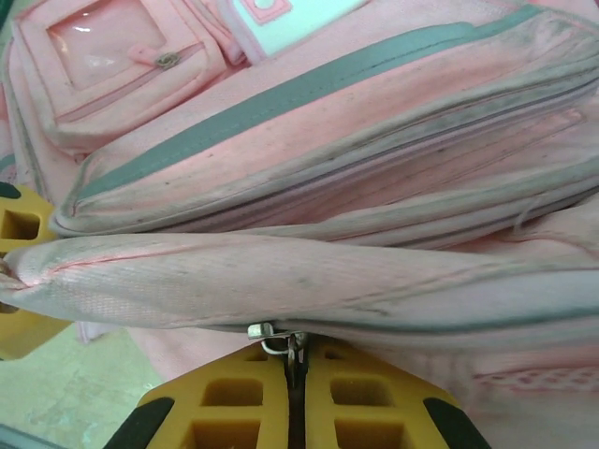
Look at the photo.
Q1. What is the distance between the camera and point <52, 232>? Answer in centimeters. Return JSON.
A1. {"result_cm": 12.6}

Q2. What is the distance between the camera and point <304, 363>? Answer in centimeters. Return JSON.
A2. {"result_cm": 7.7}

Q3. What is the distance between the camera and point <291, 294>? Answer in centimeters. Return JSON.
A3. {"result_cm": 8.0}

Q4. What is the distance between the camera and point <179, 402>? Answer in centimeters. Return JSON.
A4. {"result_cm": 6.2}

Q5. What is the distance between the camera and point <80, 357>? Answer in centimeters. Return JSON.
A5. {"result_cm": 28.7}

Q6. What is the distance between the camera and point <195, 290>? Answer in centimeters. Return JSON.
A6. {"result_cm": 8.3}

